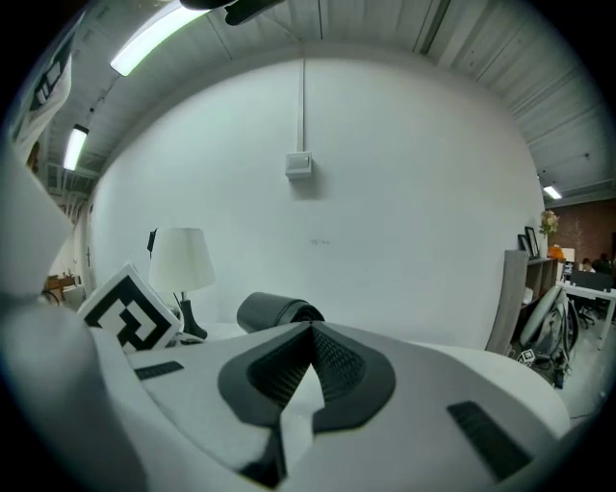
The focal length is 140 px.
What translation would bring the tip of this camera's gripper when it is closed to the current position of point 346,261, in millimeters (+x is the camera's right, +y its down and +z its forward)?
(126, -5, 354)

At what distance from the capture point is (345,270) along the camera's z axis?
0.461m

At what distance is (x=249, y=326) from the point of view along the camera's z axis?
0.522 feet

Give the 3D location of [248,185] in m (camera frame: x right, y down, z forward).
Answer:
(-0.226, -0.227, 0.491)

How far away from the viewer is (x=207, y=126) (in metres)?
0.519

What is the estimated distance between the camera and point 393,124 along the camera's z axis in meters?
0.430

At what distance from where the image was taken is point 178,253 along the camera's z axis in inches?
12.19

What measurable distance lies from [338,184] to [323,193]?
5.7cm

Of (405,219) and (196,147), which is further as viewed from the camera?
(196,147)

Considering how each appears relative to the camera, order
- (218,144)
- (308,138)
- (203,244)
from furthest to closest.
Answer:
(218,144), (308,138), (203,244)

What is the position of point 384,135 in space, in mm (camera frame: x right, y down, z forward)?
(283, -427, 436)

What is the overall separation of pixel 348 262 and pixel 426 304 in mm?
346

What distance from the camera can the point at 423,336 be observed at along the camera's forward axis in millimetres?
431

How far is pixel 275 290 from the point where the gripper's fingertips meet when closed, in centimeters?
40.8

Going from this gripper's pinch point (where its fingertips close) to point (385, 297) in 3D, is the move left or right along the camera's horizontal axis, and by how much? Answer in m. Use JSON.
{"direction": "right", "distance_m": 0.263}

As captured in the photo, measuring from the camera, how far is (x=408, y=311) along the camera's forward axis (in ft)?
1.440

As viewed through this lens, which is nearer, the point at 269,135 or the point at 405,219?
the point at 405,219

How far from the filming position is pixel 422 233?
431 millimetres

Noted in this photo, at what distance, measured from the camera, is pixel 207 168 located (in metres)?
0.513

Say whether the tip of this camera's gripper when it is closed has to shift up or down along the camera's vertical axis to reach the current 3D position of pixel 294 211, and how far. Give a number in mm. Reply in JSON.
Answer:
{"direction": "up", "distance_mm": 171}

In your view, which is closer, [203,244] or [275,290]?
[203,244]

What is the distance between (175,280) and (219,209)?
0.316 metres

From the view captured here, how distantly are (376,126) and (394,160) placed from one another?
16.5cm

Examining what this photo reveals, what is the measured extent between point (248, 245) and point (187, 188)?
442 millimetres

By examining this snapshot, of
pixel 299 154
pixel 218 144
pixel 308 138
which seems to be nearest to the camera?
pixel 299 154

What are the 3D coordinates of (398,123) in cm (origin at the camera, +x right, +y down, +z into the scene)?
(36.0, -50.3, 42.7)

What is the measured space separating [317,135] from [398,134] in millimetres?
324
